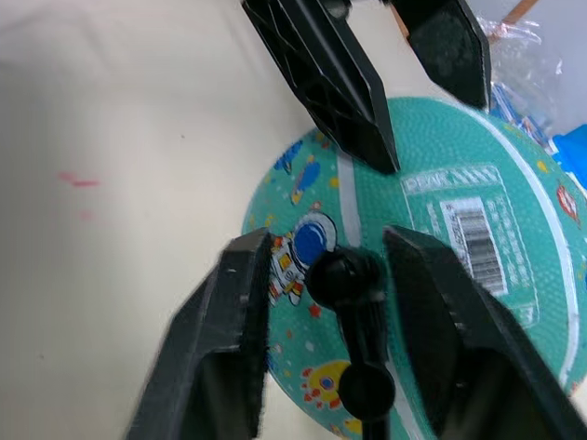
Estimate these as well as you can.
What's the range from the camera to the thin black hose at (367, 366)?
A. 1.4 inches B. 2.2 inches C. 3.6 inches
C
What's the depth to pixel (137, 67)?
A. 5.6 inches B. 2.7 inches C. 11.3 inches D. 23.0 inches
C
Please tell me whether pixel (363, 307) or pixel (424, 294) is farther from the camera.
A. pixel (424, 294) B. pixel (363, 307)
B
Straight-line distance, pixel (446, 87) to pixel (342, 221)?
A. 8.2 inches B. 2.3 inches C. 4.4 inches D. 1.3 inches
C
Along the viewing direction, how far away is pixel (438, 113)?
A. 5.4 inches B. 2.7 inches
A
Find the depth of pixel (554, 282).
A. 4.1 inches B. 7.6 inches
A
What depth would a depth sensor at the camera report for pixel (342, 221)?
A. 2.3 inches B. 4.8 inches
B
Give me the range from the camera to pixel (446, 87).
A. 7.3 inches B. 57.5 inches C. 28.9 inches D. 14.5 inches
A
